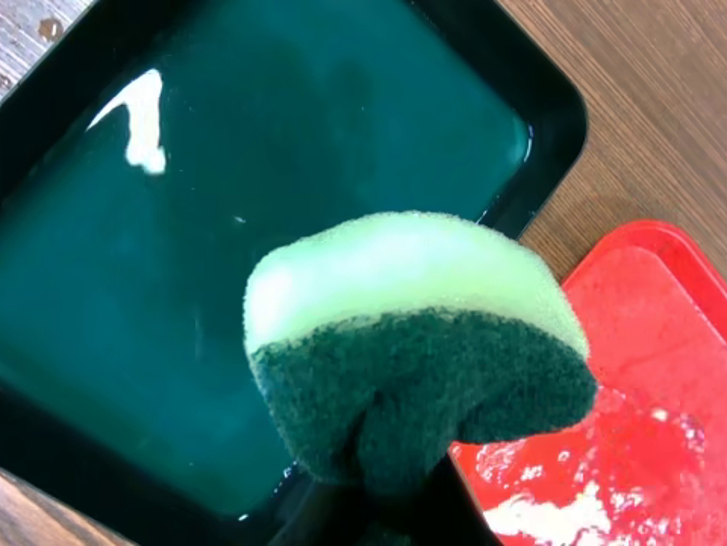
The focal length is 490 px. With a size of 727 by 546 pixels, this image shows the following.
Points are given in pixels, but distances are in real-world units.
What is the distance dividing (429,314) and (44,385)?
222 millimetres

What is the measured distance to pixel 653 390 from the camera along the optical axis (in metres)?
0.289

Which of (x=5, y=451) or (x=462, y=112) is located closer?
(x=5, y=451)

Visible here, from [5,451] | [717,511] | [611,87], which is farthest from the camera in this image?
[717,511]

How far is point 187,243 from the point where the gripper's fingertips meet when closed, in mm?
166

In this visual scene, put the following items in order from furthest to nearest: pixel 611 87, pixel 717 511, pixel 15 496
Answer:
pixel 717 511 → pixel 611 87 → pixel 15 496

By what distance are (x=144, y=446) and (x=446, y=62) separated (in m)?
0.236

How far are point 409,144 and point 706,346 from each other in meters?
0.227

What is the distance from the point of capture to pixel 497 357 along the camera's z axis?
65mm

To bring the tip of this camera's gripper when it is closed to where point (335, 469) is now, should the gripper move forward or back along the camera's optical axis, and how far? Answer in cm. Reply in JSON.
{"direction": "back", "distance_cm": 2.4}

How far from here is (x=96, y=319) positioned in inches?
8.78

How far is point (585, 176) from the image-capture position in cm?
27.4

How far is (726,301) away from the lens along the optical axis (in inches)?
11.07

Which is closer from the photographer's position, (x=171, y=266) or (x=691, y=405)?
(x=171, y=266)

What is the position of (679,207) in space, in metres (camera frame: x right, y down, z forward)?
(0.193, -0.040, 0.288)

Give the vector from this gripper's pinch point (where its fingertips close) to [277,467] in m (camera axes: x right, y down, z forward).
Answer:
(-0.046, 0.061, 0.148)

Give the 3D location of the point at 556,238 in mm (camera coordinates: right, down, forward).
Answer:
(109, -19, 272)

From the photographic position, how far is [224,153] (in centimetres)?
23.0

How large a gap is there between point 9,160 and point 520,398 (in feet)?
0.702

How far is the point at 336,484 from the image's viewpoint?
7.1 cm

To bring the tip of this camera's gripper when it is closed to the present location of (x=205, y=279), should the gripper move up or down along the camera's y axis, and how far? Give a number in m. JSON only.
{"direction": "up", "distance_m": 0.031}

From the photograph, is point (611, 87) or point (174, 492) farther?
point (611, 87)

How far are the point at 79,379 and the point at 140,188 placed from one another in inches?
3.49

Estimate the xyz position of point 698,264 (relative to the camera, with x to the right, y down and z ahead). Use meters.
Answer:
(0.195, -0.005, 0.274)

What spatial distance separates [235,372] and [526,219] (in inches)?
6.08

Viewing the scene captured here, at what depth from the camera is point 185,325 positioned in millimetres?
231

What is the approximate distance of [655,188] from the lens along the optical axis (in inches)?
11.18
